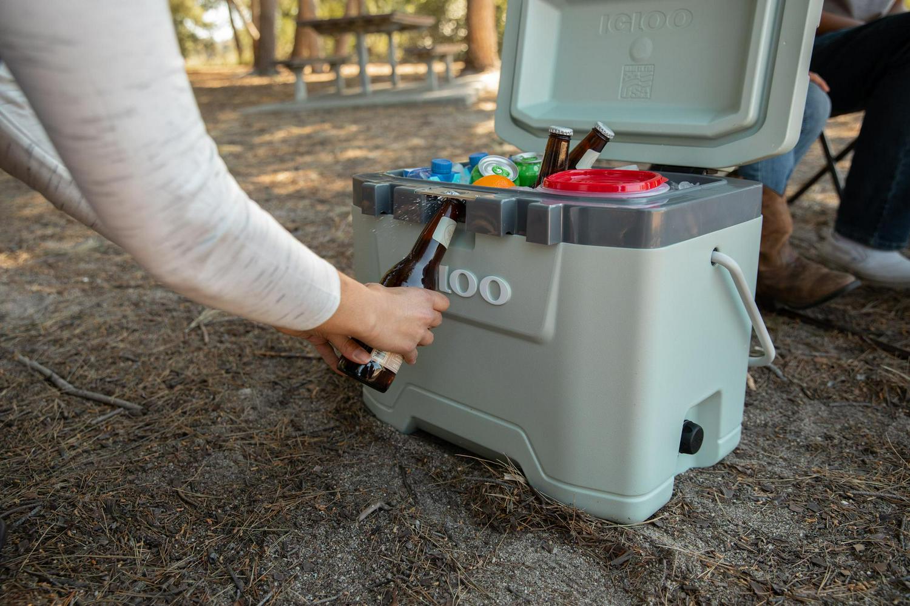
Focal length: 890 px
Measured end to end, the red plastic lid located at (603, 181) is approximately 13.6 centimetres.
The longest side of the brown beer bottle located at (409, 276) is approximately 23.0 centimetres.
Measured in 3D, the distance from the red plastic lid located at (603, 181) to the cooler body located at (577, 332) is 17.3 centimetres.
